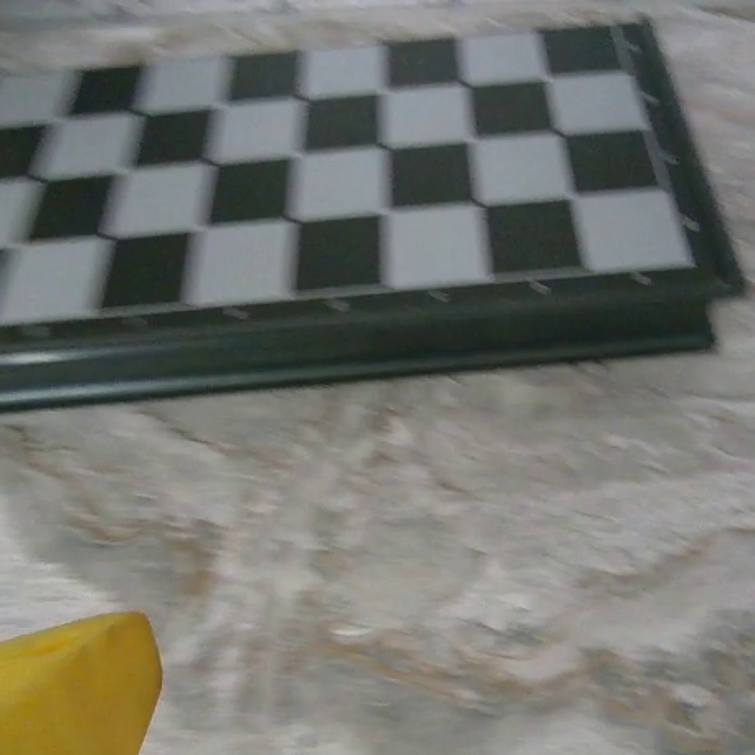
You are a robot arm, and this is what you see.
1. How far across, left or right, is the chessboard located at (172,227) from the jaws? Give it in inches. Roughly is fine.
5 left
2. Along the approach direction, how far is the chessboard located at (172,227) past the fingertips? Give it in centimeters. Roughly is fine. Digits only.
21
